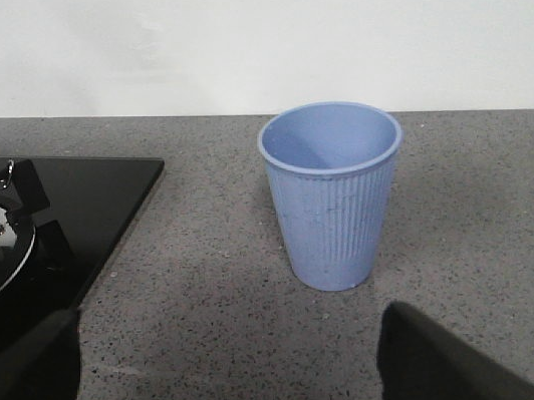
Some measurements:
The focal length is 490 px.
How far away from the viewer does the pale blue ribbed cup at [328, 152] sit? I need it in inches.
13.2 inches, roughly.
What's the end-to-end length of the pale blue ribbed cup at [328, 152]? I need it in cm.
About 11.9 centimeters.
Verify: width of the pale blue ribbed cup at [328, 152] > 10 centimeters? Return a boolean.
false
